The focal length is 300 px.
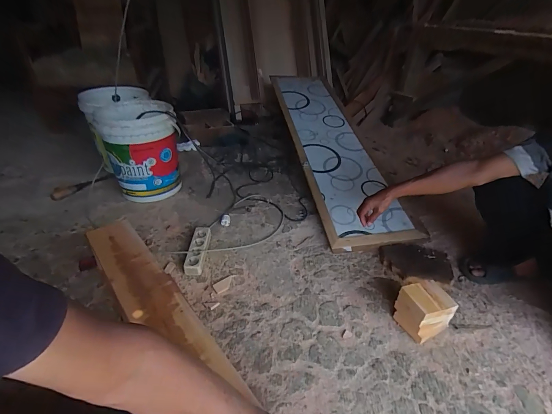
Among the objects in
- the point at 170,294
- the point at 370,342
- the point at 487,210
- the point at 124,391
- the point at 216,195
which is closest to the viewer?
the point at 124,391

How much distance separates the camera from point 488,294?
0.97 m

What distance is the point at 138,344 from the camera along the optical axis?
32.3 centimetres

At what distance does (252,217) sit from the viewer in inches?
49.04

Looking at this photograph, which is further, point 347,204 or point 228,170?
point 228,170

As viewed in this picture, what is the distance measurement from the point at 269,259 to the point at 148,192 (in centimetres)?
60.5

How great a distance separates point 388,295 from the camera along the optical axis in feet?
3.12

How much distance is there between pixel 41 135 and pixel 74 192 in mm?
749

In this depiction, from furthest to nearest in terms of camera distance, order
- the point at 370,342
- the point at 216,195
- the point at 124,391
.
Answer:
the point at 216,195 > the point at 370,342 > the point at 124,391

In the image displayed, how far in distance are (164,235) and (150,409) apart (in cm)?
85.9

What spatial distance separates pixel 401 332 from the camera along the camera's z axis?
840mm

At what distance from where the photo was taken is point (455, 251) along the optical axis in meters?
1.11

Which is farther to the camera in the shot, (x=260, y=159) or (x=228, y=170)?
(x=260, y=159)

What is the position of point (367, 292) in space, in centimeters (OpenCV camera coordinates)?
(29.9, 27.8, 96.4)

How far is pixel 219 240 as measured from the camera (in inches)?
44.28

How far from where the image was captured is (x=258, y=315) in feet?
2.87

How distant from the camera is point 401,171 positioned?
173.8cm

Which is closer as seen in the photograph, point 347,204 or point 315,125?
point 347,204

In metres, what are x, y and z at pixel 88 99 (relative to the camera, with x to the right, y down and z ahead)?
(-0.813, -0.466, 1.283)

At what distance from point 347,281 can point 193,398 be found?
73.3 centimetres

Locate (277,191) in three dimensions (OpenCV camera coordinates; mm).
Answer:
(9, -73, 1404)

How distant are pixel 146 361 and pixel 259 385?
479mm

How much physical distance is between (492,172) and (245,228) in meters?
0.83
